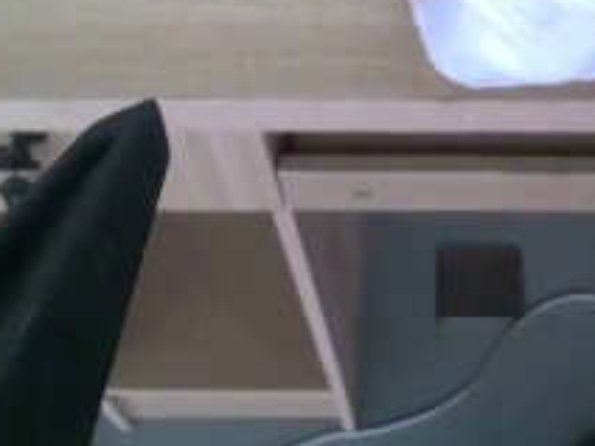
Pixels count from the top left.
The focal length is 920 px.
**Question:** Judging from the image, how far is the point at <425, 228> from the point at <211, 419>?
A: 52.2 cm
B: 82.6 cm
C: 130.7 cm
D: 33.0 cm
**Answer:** D

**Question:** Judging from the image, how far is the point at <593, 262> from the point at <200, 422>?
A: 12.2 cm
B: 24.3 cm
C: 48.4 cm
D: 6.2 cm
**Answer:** C

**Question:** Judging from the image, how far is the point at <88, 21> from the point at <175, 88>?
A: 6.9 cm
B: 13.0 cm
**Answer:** A

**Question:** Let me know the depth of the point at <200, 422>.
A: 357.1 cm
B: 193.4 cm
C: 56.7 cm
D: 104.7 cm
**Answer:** D

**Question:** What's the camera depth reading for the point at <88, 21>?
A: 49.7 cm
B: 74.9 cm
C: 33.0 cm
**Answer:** A

